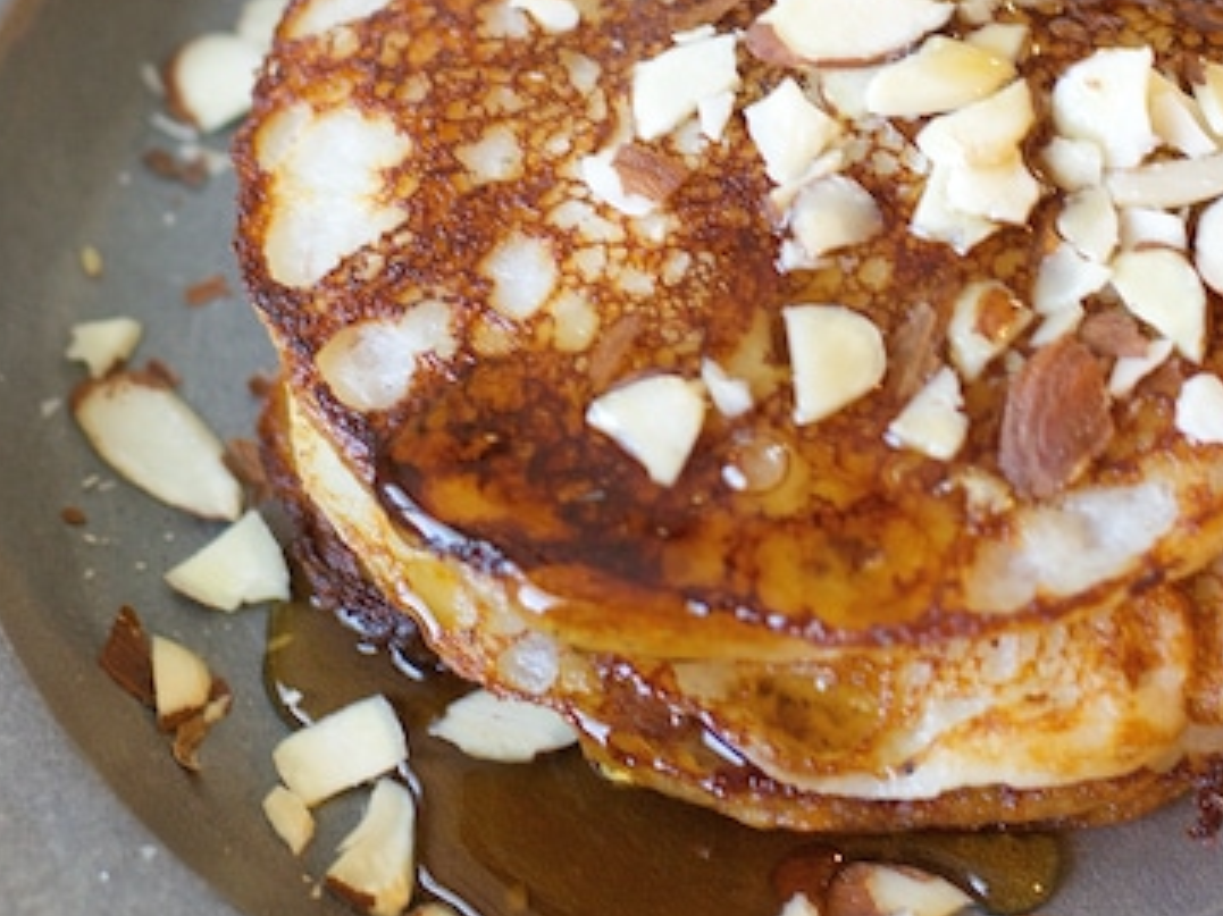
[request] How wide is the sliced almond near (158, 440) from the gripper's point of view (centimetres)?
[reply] I'd put it at 0.9 centimetres.
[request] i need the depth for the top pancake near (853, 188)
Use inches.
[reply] 14.8 inches from the camera.
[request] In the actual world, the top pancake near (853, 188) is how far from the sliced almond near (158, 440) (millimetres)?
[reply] Close to 71 millimetres.
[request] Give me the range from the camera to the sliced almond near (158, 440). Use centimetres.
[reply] About 40.0 centimetres from the camera.
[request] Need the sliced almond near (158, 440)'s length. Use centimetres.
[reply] I'd say 1.9 centimetres.
